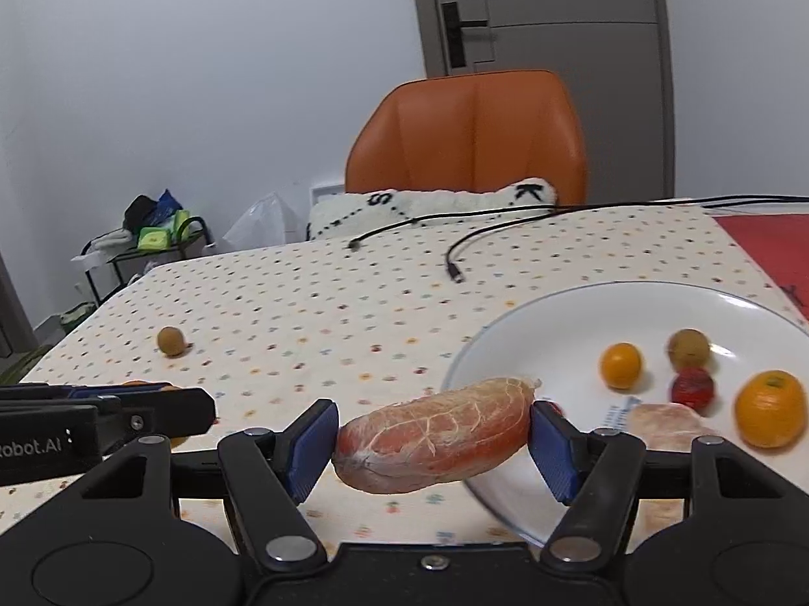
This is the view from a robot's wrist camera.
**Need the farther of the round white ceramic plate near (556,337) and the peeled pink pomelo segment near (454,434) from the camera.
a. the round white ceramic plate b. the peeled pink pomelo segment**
a. the round white ceramic plate

